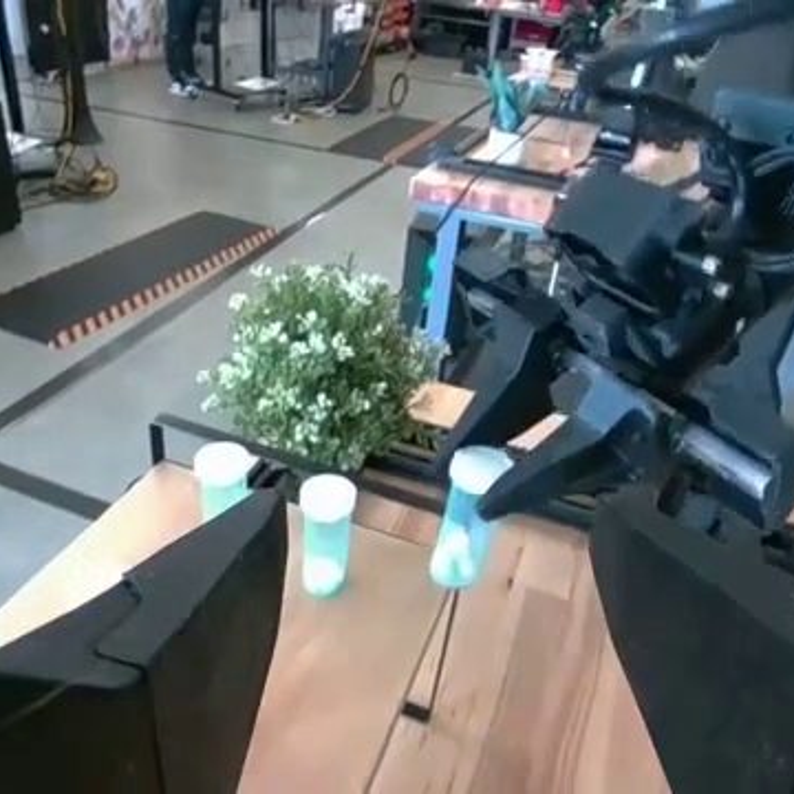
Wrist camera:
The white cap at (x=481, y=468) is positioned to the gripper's right.
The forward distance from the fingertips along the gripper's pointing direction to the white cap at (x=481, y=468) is 6.6 inches.
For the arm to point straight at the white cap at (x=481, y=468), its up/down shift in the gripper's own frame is 2.7 inches down.
